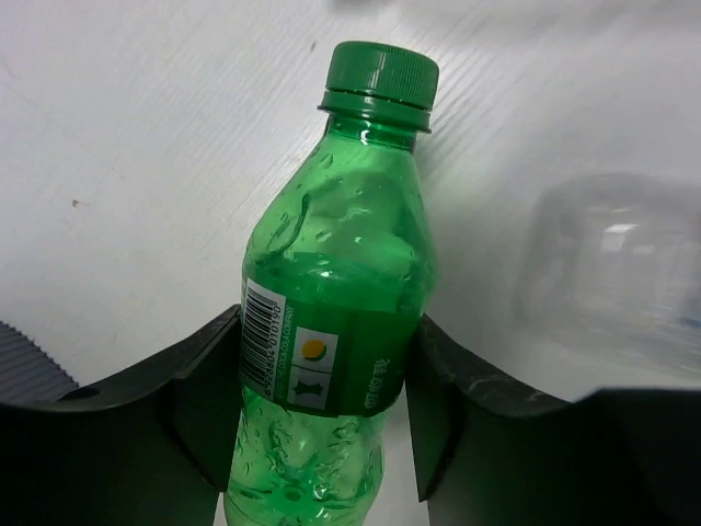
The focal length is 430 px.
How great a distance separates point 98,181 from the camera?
22.8 centimetres

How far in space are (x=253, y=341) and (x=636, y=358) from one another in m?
0.179

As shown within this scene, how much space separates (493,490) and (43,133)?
26.9 centimetres

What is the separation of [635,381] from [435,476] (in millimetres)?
157

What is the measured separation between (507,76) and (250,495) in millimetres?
191

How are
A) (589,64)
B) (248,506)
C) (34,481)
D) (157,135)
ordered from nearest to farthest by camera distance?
1. (34,481)
2. (248,506)
3. (589,64)
4. (157,135)

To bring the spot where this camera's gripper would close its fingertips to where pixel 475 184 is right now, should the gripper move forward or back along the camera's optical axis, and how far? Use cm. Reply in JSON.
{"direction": "forward", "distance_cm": 4.5}

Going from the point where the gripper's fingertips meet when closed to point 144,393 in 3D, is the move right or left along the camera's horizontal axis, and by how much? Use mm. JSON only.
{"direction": "left", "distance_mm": 28}

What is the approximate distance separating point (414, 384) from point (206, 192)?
0.151 meters

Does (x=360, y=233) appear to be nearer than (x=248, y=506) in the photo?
Yes

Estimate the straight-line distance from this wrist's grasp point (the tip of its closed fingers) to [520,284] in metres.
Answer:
0.101

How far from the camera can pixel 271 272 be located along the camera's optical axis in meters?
0.108

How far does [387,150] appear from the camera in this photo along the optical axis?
0.112 m

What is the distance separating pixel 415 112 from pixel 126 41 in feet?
0.585

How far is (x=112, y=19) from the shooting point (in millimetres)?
211

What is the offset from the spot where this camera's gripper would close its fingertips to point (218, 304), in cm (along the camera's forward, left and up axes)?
(7.8, 6.0, -0.3)

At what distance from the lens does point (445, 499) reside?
0.083m

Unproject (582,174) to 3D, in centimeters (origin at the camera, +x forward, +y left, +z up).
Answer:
(18.6, -10.5, 4.0)

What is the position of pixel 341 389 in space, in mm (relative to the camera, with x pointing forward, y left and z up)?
(111, 0, -32)

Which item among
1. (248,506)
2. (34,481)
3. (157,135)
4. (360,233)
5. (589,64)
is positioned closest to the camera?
(34,481)

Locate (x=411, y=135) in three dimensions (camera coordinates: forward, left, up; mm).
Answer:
(115, -18, 35)

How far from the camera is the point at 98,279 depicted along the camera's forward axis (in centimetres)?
23.8

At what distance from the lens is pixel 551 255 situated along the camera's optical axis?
0.636 ft

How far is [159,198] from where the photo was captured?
0.732 feet

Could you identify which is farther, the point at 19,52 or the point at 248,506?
the point at 19,52

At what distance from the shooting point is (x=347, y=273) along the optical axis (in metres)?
0.102
